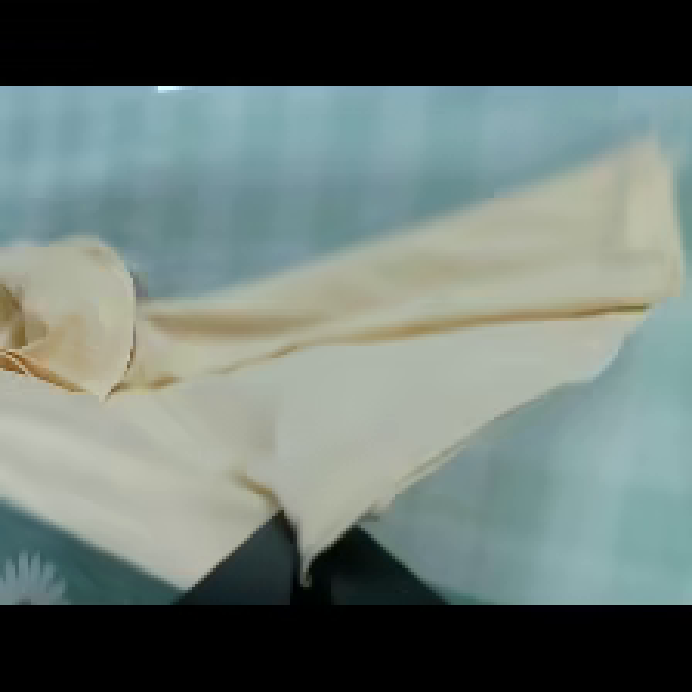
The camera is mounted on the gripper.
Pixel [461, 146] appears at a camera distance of forty-three centimetres.
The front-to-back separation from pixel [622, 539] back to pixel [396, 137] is seven centimetres.
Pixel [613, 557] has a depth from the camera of thirty-eight centimetres.
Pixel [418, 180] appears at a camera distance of forty-four centimetres.
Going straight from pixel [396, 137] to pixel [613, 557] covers twenty-eight centimetres.
